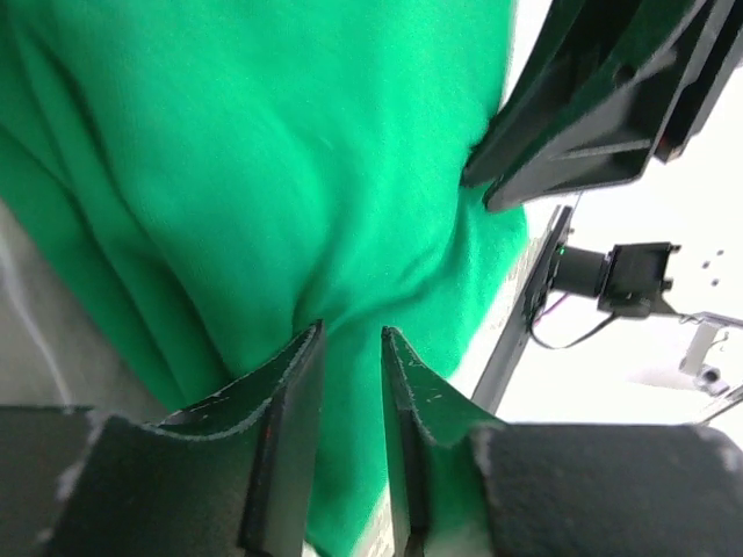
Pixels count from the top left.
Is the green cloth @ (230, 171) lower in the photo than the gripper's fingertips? No
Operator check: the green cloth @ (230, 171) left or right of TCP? Left
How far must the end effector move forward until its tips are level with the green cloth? 0.012 m
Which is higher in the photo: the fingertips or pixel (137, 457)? The fingertips
